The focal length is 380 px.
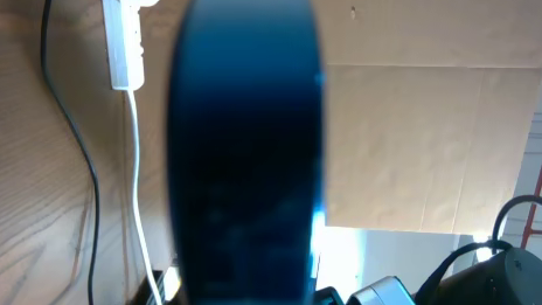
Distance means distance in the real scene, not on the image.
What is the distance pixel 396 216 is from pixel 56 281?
811 millimetres

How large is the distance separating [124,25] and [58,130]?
0.541ft

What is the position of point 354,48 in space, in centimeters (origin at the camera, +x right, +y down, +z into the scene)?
(18.8, -23.6, 87.8)

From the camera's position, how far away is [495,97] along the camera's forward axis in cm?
88.0

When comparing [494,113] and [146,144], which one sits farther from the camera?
[494,113]

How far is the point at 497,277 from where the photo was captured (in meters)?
0.221

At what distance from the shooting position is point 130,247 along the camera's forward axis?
1.820 ft

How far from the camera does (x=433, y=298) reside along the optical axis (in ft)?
0.809

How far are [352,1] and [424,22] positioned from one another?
0.164m

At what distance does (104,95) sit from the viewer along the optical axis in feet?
1.514

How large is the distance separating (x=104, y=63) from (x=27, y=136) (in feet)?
0.565

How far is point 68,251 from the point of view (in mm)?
384

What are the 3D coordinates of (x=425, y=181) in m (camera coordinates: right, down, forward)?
(0.379, 0.072, 0.946)

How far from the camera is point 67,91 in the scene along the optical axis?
14.87 inches

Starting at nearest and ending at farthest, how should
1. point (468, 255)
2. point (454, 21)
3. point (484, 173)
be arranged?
point (468, 255) → point (454, 21) → point (484, 173)

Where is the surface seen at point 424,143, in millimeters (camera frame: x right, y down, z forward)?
(365, -22, 921)

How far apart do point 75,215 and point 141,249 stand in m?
0.212

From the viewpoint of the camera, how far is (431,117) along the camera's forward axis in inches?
35.62

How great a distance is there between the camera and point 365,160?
943 mm

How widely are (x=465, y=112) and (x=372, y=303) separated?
83.8cm

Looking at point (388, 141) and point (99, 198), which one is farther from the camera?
point (388, 141)

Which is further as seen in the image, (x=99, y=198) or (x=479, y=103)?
(x=479, y=103)

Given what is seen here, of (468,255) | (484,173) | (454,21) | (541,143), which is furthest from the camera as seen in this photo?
(541,143)
